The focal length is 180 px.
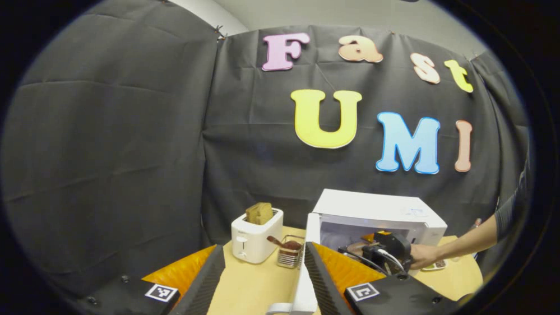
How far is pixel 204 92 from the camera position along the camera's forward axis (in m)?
0.900

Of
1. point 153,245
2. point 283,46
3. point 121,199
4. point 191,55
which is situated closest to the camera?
point 121,199

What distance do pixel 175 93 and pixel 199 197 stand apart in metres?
0.639

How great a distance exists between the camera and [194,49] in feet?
2.555

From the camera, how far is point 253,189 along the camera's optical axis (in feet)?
2.992

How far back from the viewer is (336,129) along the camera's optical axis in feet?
2.864

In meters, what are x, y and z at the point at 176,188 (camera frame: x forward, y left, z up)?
(0.761, 0.502, -0.164)

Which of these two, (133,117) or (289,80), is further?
(289,80)

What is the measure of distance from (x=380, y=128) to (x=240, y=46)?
103.6 centimetres

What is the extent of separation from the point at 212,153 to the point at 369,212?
826 mm

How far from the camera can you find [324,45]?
850 millimetres

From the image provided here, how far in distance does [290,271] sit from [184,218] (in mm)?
617

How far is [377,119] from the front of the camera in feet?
2.616

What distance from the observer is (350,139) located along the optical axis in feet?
2.742

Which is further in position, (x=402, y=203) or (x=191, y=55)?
(x=191, y=55)

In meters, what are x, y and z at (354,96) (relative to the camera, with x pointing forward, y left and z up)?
(0.819, -0.385, 0.360)

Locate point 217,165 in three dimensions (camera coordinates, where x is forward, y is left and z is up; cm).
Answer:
(93.7, 33.9, -4.4)

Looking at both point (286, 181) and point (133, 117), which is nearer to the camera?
point (133, 117)

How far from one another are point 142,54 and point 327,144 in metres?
1.024

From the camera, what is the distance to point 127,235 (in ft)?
1.571

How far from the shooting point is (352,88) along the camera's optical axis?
828 millimetres

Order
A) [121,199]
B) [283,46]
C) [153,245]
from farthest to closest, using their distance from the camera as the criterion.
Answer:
[283,46]
[153,245]
[121,199]

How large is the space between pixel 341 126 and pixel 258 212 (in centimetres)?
60.1
